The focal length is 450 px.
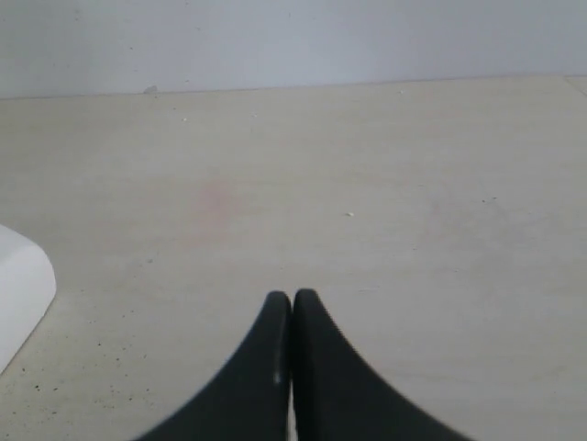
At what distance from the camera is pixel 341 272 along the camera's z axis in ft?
1.223

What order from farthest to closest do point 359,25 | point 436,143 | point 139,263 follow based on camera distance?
point 359,25, point 436,143, point 139,263

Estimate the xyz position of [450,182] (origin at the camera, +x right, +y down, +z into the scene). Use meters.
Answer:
(0.164, -0.020, 0.468)

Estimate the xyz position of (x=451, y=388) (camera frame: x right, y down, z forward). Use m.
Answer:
(0.100, 0.117, 0.287)

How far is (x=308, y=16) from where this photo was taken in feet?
2.027

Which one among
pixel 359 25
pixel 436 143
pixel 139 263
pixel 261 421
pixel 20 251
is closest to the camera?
pixel 261 421

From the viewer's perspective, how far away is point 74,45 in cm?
64.6

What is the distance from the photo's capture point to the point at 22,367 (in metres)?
0.314

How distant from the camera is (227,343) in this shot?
32.3cm

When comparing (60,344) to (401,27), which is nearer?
(60,344)

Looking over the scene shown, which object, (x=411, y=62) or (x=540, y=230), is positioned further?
(x=411, y=62)

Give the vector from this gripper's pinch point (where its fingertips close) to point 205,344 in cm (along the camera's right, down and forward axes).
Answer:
(-6.1, 6.9, 20.3)

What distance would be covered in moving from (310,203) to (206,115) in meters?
0.249

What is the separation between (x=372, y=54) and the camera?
651 millimetres

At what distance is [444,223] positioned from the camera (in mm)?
416

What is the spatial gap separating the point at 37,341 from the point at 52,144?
0.315 meters

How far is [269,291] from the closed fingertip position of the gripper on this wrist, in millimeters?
241

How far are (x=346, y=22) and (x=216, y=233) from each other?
371 millimetres

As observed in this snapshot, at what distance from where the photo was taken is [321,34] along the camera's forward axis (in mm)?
633

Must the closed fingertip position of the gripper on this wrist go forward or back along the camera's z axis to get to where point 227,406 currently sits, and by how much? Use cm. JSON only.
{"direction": "back", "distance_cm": 5.3}

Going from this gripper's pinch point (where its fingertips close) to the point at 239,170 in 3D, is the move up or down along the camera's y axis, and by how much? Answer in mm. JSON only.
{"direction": "up", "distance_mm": 67}

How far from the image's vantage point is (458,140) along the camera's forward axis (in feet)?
1.762

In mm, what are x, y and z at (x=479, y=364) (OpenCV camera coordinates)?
(123, 106, 300)

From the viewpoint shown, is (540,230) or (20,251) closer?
(20,251)

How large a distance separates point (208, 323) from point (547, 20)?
23.81 inches

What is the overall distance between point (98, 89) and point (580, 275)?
65.2 centimetres

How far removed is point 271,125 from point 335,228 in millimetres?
221
